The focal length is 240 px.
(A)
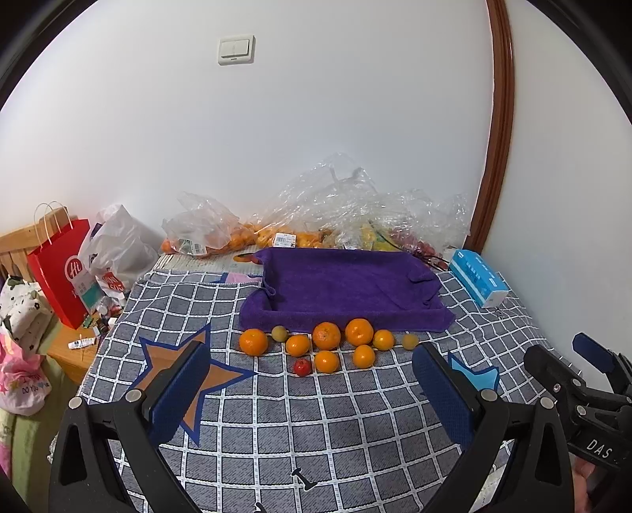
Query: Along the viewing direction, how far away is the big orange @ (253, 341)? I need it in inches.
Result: 12.8 inches
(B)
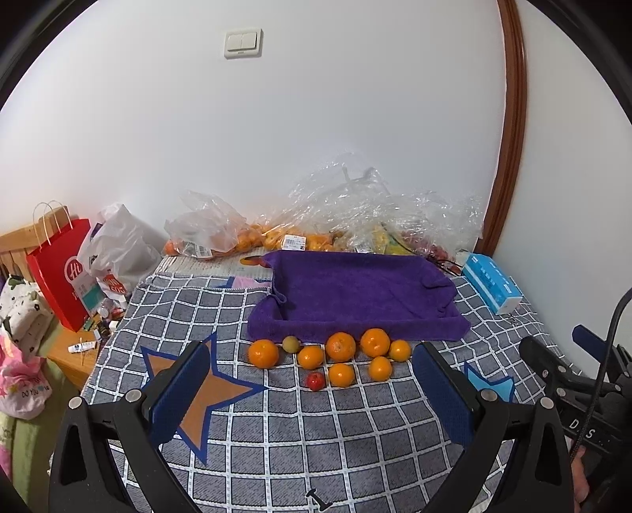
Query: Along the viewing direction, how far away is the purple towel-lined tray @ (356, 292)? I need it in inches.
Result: 18.0 inches
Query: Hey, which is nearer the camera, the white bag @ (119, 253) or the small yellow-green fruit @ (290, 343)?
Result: The small yellow-green fruit
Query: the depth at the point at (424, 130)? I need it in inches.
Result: 19.9 inches
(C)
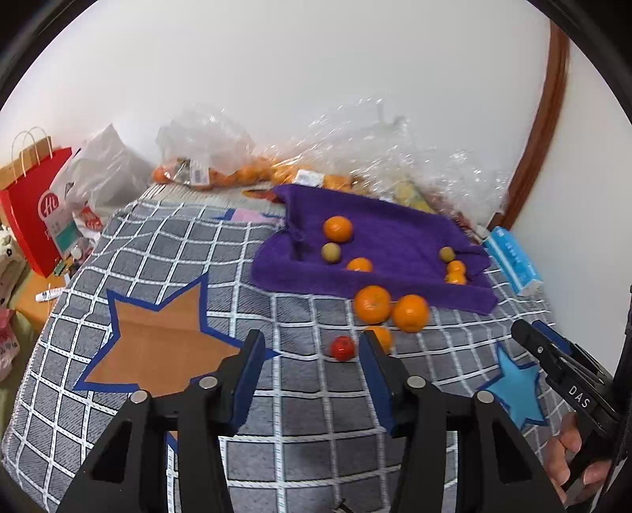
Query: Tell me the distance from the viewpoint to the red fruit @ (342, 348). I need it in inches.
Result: 8.4 inches
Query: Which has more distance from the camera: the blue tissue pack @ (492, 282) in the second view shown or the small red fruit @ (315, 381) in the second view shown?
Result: The blue tissue pack
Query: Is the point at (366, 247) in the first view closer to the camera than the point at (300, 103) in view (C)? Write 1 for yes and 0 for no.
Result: 0
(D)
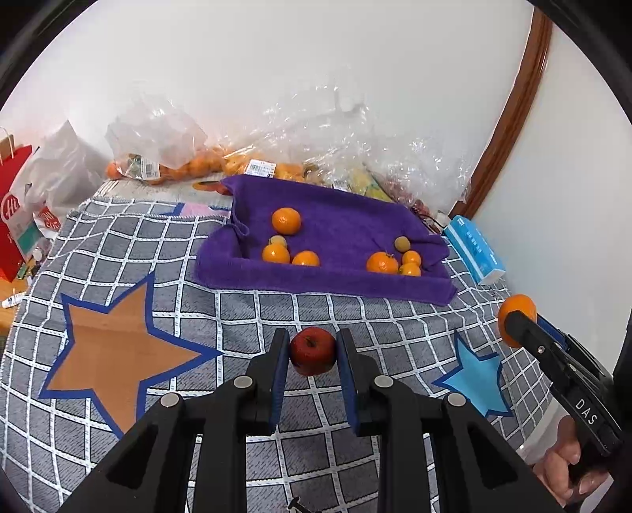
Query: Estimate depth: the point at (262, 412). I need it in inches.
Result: 2.7 inches
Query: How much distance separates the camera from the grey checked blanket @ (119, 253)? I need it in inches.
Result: 9.1 inches
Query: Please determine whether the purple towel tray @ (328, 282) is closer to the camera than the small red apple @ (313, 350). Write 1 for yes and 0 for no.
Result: 0
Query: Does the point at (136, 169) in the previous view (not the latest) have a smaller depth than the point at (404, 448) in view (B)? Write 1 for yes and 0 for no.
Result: 0
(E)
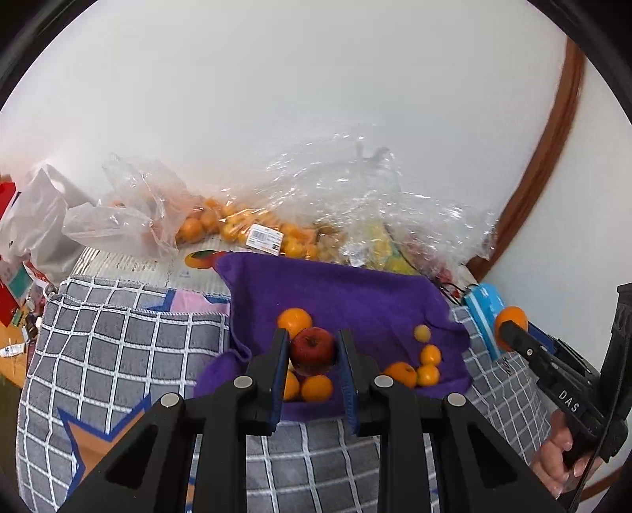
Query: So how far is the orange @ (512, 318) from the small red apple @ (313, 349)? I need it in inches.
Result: 7.1 inches
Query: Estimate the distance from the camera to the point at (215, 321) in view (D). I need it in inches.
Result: 8.6 inches
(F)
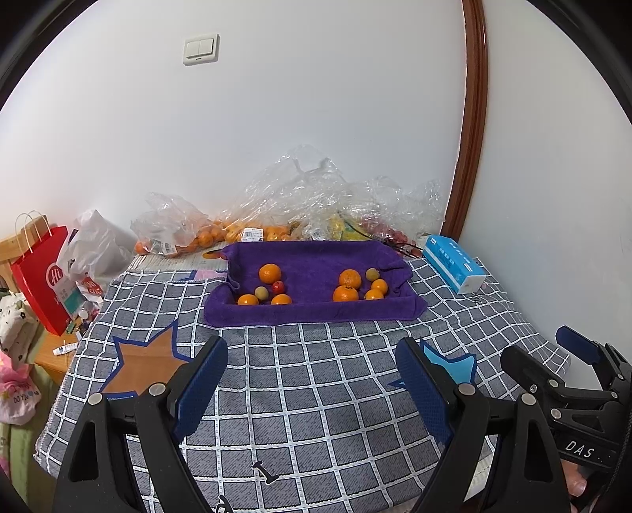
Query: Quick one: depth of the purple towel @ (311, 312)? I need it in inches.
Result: 14.8 inches
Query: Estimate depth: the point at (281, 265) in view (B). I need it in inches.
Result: 18.7 inches
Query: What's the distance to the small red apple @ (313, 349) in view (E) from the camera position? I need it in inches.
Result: 4.3 inches
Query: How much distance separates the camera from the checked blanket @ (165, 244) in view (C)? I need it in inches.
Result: 10.7 inches
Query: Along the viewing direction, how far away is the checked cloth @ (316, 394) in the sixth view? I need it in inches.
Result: 10.9 inches
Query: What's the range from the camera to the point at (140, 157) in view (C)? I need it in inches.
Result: 17.1 inches
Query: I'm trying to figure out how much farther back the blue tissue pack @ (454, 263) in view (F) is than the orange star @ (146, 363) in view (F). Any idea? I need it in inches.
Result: 7.5 inches
